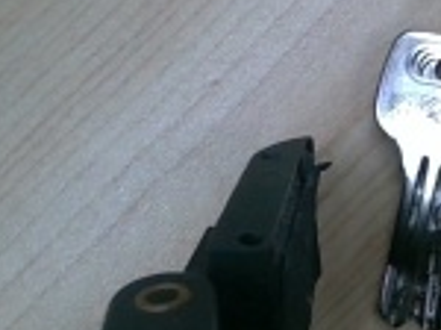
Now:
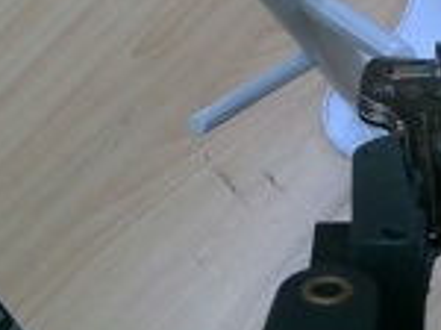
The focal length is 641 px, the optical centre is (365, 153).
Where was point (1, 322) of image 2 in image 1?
out of view
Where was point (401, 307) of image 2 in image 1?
on the gripper
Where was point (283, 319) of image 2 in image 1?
on the gripper
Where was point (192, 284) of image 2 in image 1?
out of view
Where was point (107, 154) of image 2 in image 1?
out of view
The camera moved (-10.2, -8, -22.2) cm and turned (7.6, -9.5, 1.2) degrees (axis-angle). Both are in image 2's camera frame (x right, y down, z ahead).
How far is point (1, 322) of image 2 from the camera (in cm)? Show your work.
In image 1: out of view, so can't triangulate
Depth by eye: about 103.1 cm
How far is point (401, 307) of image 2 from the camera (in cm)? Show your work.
In image 1: it moves with the camera, so can't triangulate
Depth by eye: about 8.1 cm
